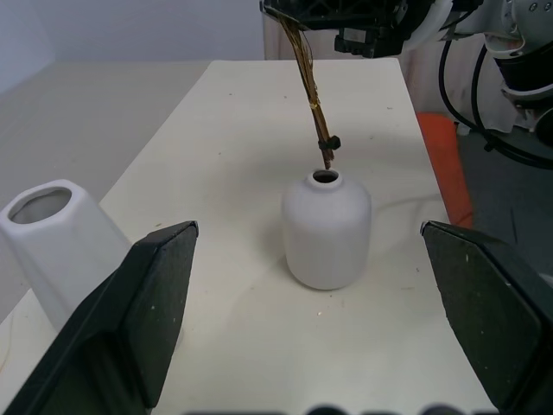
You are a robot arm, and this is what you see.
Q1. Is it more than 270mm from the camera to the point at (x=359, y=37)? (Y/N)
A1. N.

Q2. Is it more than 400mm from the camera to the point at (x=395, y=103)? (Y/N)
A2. Y.

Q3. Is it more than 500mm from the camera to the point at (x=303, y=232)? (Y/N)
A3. N.

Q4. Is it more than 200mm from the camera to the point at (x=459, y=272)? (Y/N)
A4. N.

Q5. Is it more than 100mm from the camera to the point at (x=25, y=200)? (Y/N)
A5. Y.

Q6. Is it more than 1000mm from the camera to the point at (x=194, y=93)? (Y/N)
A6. N.

